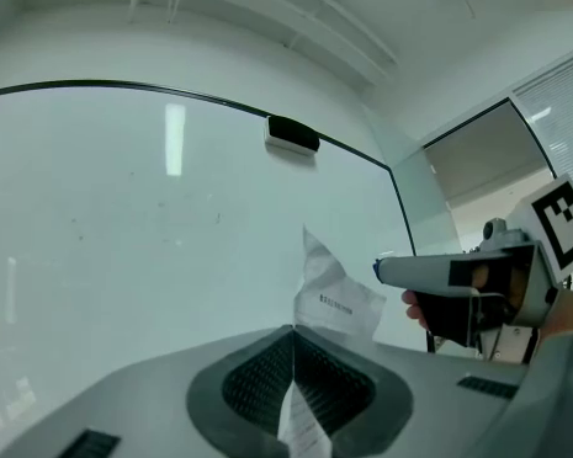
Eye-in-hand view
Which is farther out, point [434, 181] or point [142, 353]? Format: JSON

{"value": "point [434, 181]"}

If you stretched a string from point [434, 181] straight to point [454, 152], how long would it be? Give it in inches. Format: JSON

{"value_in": 42.0}

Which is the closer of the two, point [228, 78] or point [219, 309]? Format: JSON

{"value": "point [219, 309]"}

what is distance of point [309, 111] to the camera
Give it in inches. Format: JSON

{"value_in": 41.8}

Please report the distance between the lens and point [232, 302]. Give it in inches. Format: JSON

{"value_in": 8.4}

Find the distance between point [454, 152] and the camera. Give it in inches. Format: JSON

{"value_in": 68.3}

